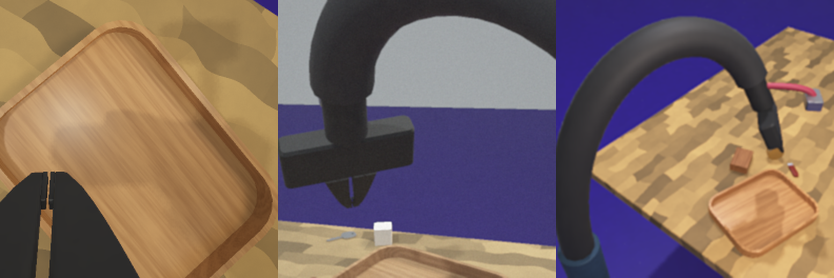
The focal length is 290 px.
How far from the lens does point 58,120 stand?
0.264 meters

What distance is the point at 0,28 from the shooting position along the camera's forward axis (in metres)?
0.240

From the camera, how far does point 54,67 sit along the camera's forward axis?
238 millimetres

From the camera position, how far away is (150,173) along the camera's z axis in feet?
0.973

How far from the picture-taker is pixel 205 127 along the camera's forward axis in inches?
12.11

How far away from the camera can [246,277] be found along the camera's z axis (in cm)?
34.1
